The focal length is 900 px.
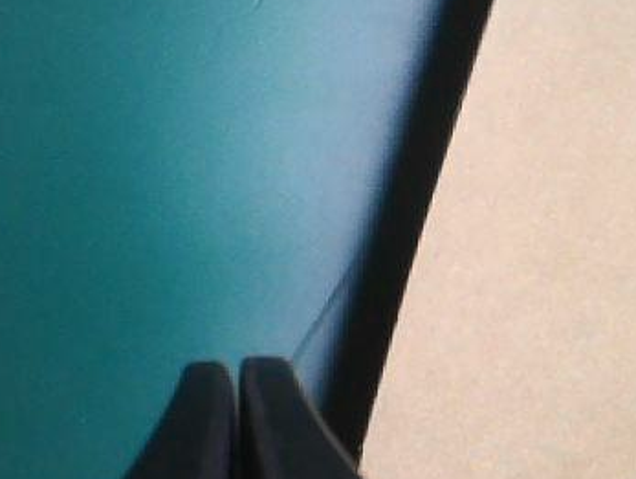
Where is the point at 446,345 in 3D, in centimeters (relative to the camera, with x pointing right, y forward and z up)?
(3.6, 26.7, -3.0)

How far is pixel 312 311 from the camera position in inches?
10.11

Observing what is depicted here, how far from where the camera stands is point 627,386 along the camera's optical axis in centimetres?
27.9

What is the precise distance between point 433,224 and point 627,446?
0.288 feet

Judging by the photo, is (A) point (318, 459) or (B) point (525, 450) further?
(B) point (525, 450)

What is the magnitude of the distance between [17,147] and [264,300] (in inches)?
3.13

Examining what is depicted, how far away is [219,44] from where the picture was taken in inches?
9.66

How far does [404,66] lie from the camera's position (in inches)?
10.04

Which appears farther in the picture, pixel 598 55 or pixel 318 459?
pixel 598 55

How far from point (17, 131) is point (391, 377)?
0.411 feet

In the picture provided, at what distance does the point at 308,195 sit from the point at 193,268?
0.125 ft

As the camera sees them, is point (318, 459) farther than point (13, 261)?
No

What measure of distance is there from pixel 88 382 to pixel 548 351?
132mm

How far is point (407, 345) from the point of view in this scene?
26.5cm

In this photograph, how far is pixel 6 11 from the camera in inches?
9.13

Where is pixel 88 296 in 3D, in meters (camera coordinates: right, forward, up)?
(-0.062, 0.243, -0.016)

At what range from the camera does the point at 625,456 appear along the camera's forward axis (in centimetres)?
28.1

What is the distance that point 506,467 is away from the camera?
27.4cm

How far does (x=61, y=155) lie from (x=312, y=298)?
0.080 meters

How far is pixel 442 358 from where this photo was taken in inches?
10.53

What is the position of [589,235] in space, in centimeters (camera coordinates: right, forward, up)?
(7.8, 27.3, 0.1)
